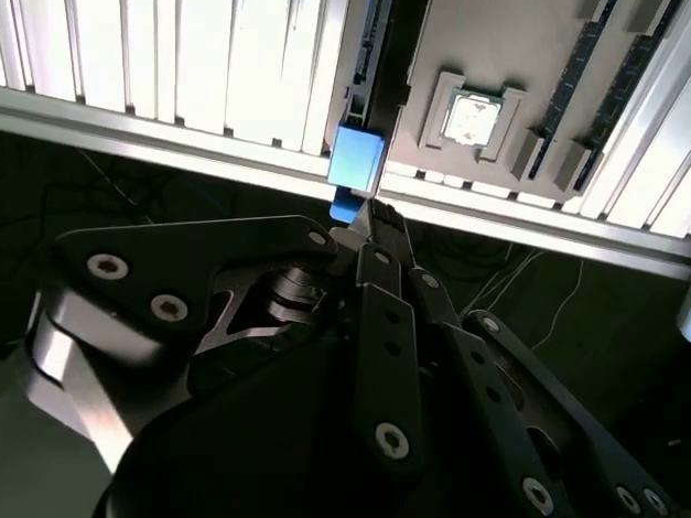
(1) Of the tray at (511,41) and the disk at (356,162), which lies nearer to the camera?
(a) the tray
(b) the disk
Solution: b
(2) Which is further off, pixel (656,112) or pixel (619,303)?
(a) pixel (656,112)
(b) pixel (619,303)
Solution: b
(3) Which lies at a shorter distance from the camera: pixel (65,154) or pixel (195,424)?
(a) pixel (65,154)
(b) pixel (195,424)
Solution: b
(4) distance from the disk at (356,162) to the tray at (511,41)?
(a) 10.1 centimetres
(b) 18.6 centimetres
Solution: b
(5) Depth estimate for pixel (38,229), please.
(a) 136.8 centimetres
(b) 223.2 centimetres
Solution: a
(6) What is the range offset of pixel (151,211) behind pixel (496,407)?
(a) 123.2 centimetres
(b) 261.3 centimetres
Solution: a
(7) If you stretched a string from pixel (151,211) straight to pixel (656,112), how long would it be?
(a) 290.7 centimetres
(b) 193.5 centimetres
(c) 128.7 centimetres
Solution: c
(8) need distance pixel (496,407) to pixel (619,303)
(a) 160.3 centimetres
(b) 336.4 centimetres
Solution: a
